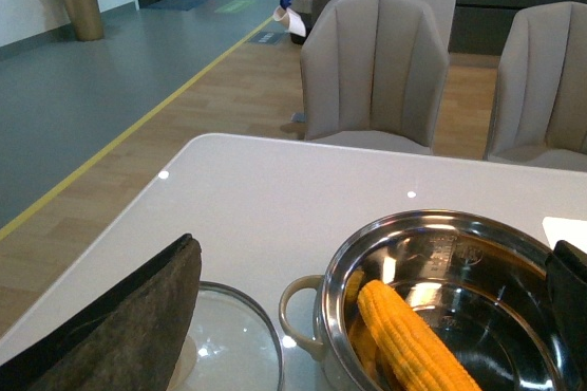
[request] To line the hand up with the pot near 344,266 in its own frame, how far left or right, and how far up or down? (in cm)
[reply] right 0.3 cm, then down 20.8 cm
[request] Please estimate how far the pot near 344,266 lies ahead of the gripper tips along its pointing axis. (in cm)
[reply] 21.1 cm
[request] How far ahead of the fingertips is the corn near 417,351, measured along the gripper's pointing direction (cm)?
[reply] 13.6 cm
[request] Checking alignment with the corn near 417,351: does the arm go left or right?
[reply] right
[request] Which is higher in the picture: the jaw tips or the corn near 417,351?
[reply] the jaw tips
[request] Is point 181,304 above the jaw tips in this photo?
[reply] no
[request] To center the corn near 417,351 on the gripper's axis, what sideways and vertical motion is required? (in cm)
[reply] right 5.9 cm, then down 22.8 cm
